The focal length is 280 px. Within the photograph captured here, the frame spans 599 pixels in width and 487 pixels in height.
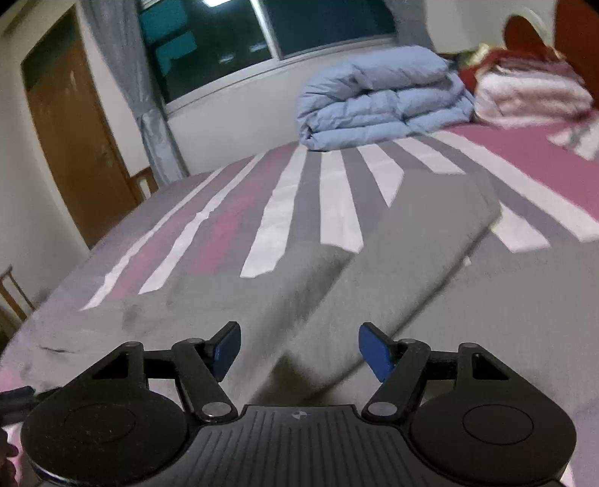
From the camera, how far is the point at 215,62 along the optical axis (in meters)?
1.44

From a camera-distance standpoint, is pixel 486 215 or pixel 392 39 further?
pixel 392 39

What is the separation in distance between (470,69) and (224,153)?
56.45 inches

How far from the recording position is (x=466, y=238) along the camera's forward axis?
270 mm

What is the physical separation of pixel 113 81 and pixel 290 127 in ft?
4.22

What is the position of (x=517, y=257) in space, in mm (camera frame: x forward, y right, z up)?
(219, 217, -10)

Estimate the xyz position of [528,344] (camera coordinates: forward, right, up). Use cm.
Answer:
(14.6, 16.9, -7.0)

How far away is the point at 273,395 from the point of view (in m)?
0.19

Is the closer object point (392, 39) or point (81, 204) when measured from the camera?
point (392, 39)

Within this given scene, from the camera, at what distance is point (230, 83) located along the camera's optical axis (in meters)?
1.48

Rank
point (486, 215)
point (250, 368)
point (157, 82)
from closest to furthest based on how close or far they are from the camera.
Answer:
point (250, 368) < point (486, 215) < point (157, 82)

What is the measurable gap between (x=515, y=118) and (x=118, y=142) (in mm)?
2159

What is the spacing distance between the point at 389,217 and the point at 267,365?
24.2 centimetres

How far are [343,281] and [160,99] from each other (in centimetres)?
183.4

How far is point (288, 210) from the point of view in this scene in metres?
0.49

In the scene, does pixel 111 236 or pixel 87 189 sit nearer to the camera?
pixel 111 236

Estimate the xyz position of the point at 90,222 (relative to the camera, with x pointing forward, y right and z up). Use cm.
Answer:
(183.9, -170.4, 19.9)

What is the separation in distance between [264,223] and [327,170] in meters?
0.23

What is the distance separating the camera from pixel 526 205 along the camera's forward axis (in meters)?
0.28

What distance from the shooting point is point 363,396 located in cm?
16.8

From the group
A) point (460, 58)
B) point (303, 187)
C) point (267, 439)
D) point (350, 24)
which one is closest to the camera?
point (267, 439)

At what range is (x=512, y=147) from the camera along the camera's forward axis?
1.520 feet

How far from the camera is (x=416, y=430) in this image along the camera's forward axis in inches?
1.78
